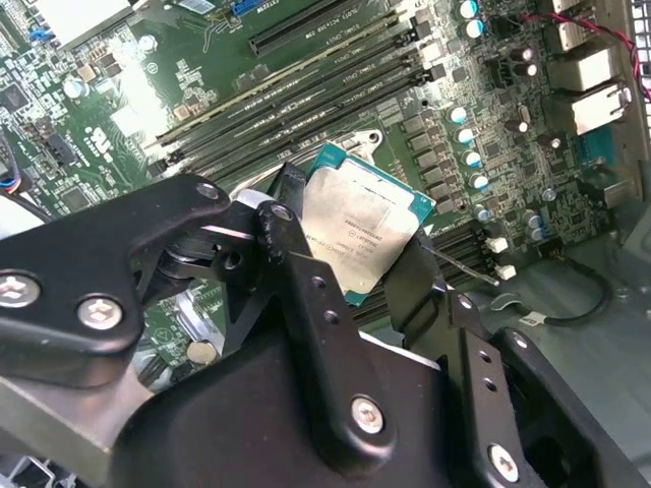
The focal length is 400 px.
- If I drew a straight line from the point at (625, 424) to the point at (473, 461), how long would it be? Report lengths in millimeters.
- I get 131 millimeters.
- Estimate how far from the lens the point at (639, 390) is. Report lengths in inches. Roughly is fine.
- Around 6 inches.
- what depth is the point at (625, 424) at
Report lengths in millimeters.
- The point at (625, 424) sits about 155 millimeters away.
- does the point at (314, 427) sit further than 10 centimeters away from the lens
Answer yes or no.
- no
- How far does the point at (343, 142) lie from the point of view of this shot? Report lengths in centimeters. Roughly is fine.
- The point at (343, 142) sits about 22 centimeters away.
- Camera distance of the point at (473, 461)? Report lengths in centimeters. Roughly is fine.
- Close to 7 centimeters.
